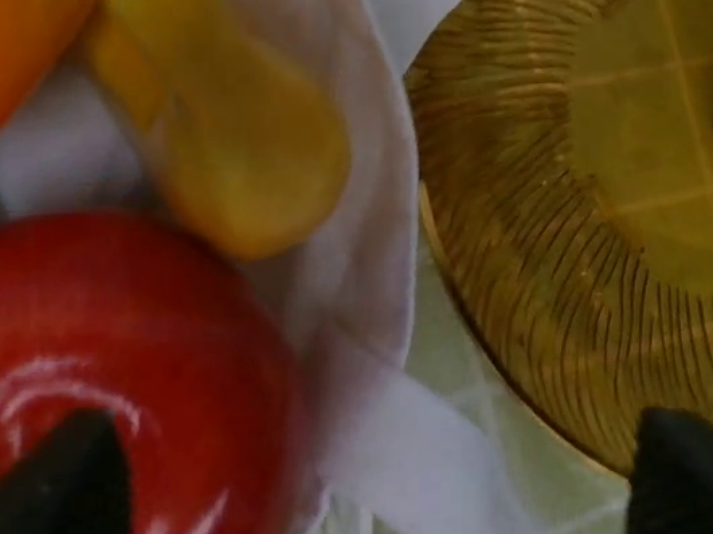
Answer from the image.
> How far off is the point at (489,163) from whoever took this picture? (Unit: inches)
13.6
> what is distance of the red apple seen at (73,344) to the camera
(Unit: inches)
7.4
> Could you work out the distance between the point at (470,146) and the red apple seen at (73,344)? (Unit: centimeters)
17.7
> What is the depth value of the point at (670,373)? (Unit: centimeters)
35.7
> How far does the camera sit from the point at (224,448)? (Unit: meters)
0.192
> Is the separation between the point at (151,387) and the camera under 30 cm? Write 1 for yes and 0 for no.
1
